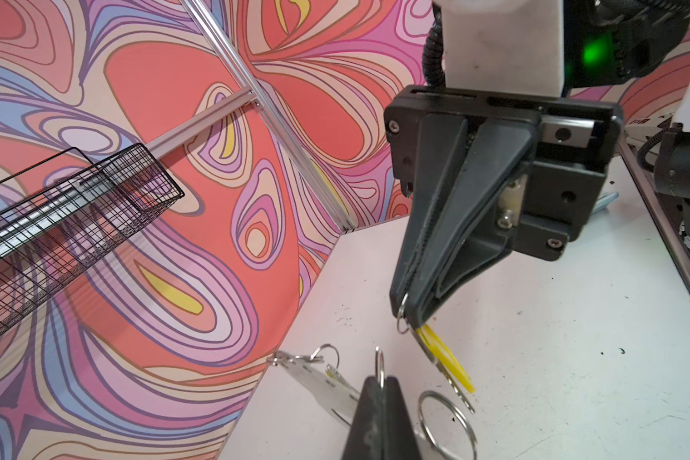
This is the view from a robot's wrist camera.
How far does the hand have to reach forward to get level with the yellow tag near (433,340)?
About 25 millimeters
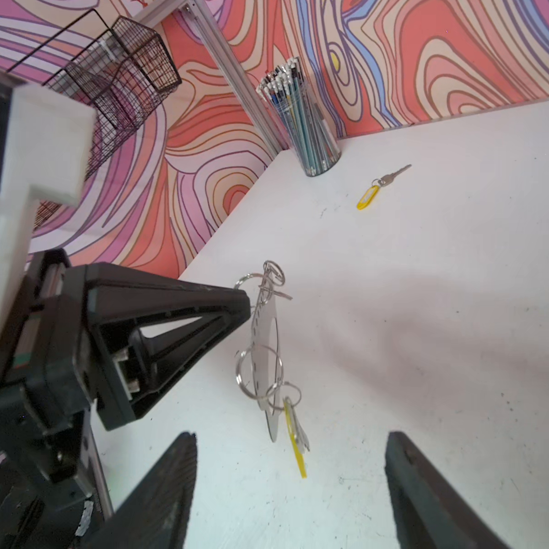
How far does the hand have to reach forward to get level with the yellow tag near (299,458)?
About 122 millimeters
